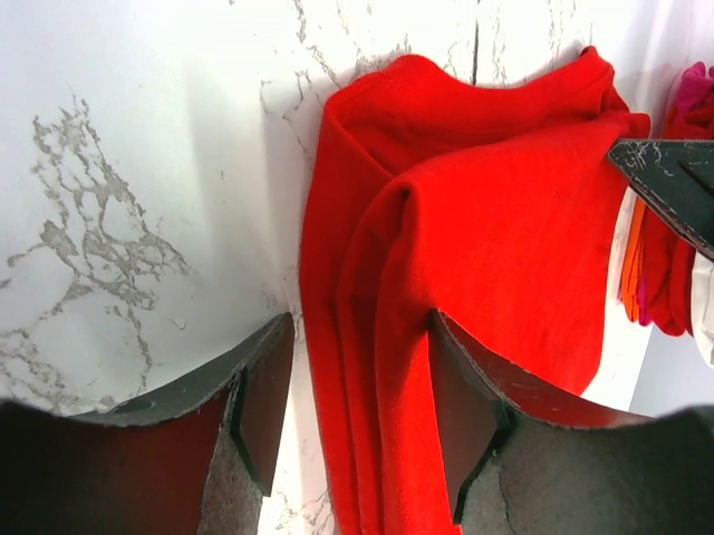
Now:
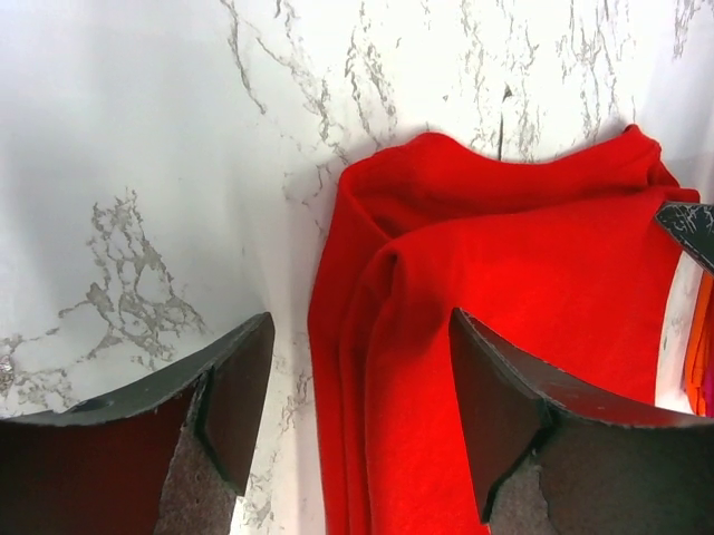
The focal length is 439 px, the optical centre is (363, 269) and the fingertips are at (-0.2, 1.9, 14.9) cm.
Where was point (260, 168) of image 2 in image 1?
[234, 75]
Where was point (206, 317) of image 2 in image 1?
[188, 255]
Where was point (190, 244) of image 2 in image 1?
[160, 169]
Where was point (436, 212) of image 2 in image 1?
[418, 144]
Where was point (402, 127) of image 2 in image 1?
[381, 31]
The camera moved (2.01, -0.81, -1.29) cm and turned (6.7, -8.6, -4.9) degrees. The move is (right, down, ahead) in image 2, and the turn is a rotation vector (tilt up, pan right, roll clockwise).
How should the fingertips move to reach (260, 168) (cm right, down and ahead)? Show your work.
In image 1: (234, 75)
Lens distortion: small
Corrected for the turn = (234, 75) rotated by (-6.7, 8.6, 4.9) degrees = (321, 131)
Shift in x = 321 - 260 = 61 px
Pixels from centre = 321 - 363 = -42 px
Depth = (focal length * move right - pixels from centre * move ahead) / shift = (439 * 2.01 - (-42) * (-1.29)) / 61 = (882.39 - 54.18) / 61 = 828.21 / 61 = 13.6 cm
Right of the camera = (x - centre x) * depth / focal length = (260 - 363) * 13.6 / 439 = -3.2 cm
Down from the camera = (y - centre y) * depth / focal length = (168 - 269) * 13.6 / 439 = -3.1 cm
Offset = (right, down, depth) - fingertips = (-3.2, -3.1, 13.6) - (-0.2, 1.9, 14.9) = (-3.0, -5.0, -1.3) cm
If I closed now, would that point be between the fingertips? no
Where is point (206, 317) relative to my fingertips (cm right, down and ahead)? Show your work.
In image 1: (188, 255)
Lens distortion: small
Corrected for the turn = (188, 255) rotated by (-6.7, 8.6, 4.9) degrees = (260, 294)
Shift in x = 260 - 206 = 54 px
Pixels from centre = 260 - 363 = -103 px
Depth = (focal length * move right - pixels from centre * move ahead) / shift = (439 * 2.01 - (-103) * (-1.29)) / 54 = (882.39 - 132.87) / 54 = 749.52 / 54 = 13.9 cm
Right of the camera = (x - centre x) * depth / focal length = (206 - 363) * 13.9 / 439 = -5.0 cm
Down from the camera = (y - centre y) * depth / focal length = (317 - 269) * 13.9 / 439 = 1.5 cm
Offset = (right, down, depth) - fingertips = (-5.0, 1.5, 13.9) - (-0.2, 1.9, 14.9) = (-4.8, -0.4, -1.0) cm
If I closed now, would that point be between the fingertips? maybe
